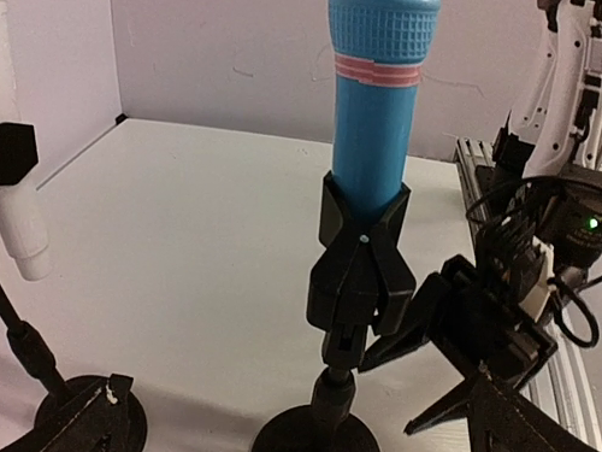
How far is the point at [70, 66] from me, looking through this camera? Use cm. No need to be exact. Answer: Around 66 cm.
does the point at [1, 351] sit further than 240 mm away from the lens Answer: Yes.
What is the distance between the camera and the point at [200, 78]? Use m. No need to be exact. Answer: Around 0.80 m.
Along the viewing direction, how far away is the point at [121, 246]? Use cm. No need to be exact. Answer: Around 51 cm.
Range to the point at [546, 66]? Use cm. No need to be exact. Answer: Around 39 cm.
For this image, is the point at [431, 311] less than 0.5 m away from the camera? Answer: Yes.
